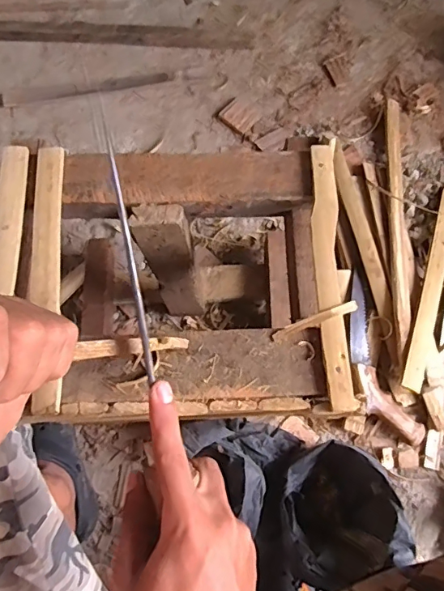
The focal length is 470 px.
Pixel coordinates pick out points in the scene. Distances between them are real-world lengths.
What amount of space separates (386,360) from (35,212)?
58.0 centimetres

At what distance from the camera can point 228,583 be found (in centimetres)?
27.0

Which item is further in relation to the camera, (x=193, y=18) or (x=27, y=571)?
(x=193, y=18)

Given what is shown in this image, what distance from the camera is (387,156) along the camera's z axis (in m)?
0.835

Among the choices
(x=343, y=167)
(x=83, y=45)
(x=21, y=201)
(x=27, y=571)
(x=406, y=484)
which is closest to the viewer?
(x=27, y=571)

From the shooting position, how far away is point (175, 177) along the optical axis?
468 millimetres

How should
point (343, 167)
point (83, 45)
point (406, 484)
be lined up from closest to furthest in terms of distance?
1. point (406, 484)
2. point (343, 167)
3. point (83, 45)

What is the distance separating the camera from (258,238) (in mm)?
842

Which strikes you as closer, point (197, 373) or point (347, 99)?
point (197, 373)

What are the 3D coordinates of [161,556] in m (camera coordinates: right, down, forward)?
(-0.035, 0.150, 0.268)

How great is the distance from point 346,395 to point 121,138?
0.672m

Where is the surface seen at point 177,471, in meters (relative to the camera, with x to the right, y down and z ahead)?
(-0.027, 0.106, 0.280)

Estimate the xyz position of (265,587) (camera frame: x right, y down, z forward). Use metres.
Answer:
(0.061, 0.409, 0.654)

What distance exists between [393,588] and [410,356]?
1.230 feet

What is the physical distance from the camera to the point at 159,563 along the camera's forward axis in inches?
10.50

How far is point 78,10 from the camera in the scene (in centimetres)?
94.0

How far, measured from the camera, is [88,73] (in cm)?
90.1

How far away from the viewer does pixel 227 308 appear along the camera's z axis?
0.809 meters

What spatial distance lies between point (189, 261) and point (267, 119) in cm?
44.3

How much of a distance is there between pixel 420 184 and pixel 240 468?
23.14 inches

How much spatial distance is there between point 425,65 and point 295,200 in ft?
2.125

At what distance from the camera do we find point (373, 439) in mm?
753

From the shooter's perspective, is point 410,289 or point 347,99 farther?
point 347,99
